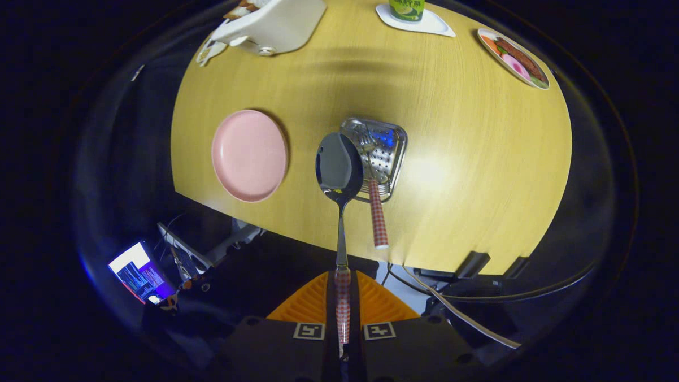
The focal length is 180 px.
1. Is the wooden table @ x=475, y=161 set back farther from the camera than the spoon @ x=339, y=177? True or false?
True.
